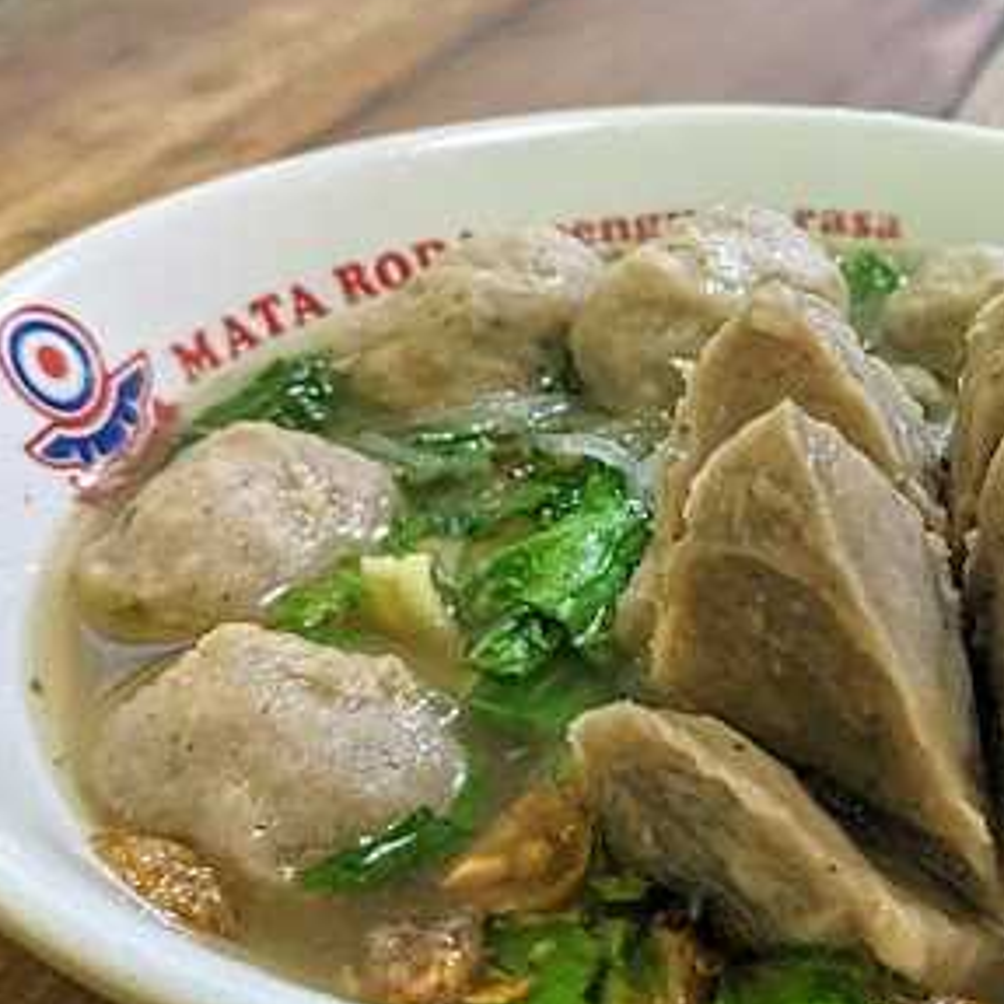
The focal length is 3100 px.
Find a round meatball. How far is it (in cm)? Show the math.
Location: (274, 750)
Edge pixels: (89, 760), (456, 743)
Apparent span = √((456 - 89)² + (760 - 743)²) = 367 px
Actual span ≈ 4.0 cm
Depth = focal length × actual span / apparent span = 3100 × 4.0 / 367 = 33.8 cm
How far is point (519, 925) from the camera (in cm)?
32.1
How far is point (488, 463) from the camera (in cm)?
40.2
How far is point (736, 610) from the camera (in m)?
0.311
